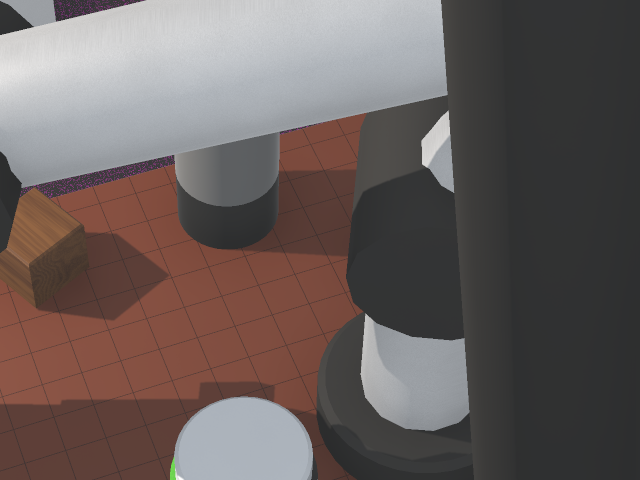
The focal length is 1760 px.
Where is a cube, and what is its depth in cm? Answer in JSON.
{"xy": [42, 249], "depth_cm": 97.5}
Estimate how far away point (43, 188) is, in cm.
216.1
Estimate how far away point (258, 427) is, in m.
0.795
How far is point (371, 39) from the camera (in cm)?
68.1
